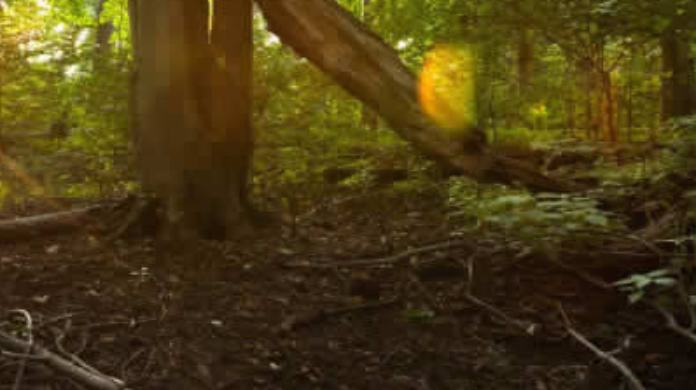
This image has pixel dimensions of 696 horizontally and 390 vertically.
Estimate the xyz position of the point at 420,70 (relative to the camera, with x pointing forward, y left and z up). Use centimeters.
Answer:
(1015, -95, 179)

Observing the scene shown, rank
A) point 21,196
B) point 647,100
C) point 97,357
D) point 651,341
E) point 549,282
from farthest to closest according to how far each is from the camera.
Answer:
1. point 647,100
2. point 21,196
3. point 549,282
4. point 651,341
5. point 97,357

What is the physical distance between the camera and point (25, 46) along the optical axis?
10.8 meters

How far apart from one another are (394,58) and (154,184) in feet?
6.62

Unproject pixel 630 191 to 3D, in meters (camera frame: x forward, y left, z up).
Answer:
(5.05, -1.77, 0.04)

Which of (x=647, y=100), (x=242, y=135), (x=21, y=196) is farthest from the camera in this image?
(x=647, y=100)

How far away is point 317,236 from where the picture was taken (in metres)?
5.91

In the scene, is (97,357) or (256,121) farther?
(256,121)

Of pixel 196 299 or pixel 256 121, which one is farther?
pixel 256 121

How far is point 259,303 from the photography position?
430 centimetres

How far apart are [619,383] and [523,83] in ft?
22.4

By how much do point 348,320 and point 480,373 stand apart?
2.68ft

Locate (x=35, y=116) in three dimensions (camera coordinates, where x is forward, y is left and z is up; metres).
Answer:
(10.84, 5.34, 1.33)

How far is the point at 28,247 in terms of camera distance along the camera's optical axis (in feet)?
16.6

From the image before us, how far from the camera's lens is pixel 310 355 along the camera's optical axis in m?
3.67

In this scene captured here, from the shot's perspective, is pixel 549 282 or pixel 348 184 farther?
pixel 348 184

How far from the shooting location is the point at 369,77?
5.01 meters

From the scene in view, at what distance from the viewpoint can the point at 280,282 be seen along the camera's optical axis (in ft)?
15.4

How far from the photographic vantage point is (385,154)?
8.09 metres

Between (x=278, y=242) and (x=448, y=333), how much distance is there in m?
1.89

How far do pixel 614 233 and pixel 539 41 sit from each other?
512 cm

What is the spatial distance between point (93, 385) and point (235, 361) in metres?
0.83

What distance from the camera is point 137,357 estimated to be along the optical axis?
11.2 feet
